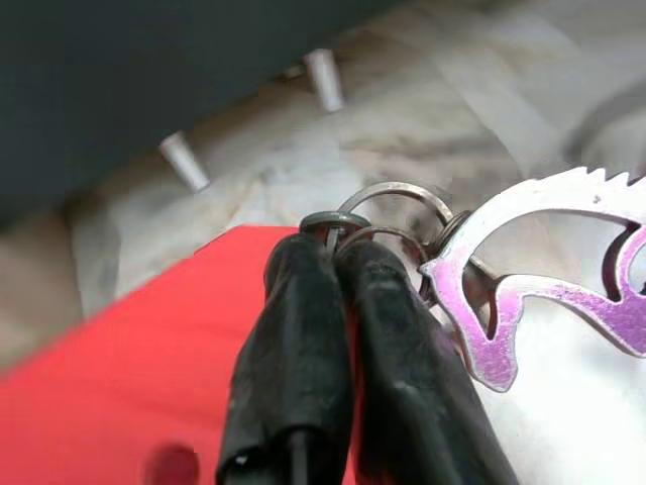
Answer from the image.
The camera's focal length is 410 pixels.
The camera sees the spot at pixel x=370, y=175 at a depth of 35.1 inches.
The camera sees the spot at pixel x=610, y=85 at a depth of 33.1 inches.
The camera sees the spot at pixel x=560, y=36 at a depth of 38.0 inches.
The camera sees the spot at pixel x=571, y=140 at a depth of 31.4 inches.
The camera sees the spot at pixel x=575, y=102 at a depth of 33.1 inches.
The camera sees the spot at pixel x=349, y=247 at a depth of 3.4 inches.
